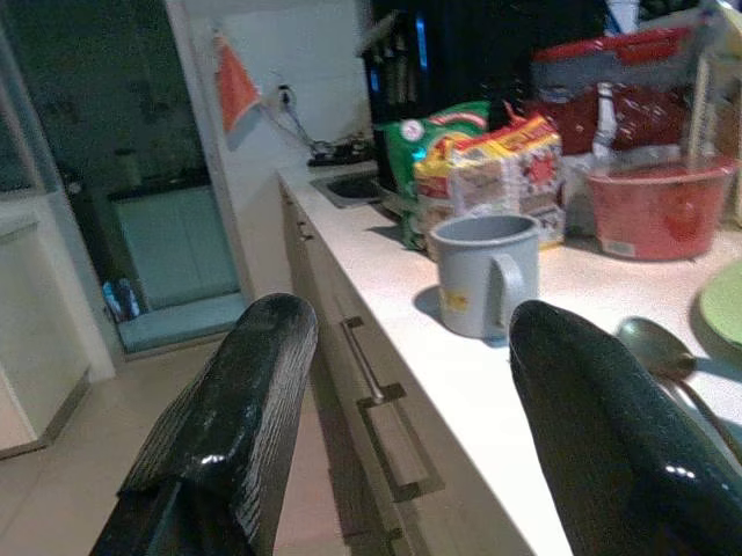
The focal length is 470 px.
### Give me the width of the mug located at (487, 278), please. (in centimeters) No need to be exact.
8 cm.

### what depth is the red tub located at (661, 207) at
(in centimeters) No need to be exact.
43 cm.

